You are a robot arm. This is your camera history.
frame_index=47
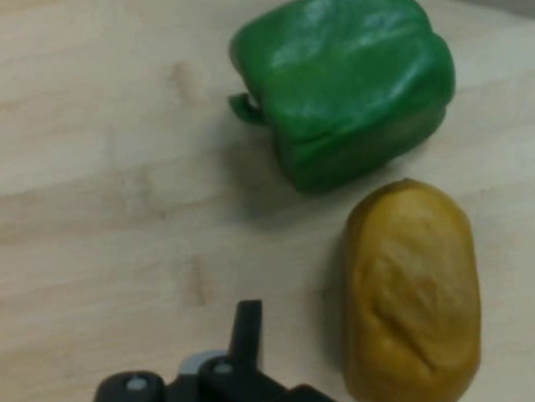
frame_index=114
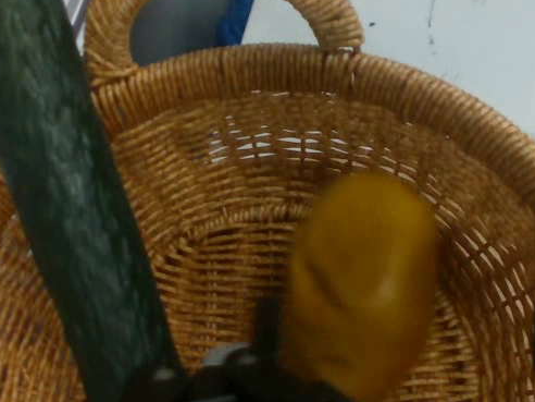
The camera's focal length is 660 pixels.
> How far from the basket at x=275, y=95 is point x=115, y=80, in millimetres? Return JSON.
{"value_mm": 63}
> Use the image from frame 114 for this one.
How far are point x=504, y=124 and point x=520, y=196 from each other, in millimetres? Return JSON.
{"value_mm": 25}
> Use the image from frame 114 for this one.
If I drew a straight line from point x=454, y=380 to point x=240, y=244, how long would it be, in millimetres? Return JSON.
{"value_mm": 110}
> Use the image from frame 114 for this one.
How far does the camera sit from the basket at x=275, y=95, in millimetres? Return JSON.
{"value_mm": 268}
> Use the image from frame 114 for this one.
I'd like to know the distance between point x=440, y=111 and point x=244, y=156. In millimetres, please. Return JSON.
{"value_mm": 94}
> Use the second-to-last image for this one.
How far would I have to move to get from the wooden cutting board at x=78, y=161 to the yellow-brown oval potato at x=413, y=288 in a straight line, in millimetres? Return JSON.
{"value_mm": 177}
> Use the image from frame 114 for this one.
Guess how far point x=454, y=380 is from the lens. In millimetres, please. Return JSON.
{"value_mm": 262}
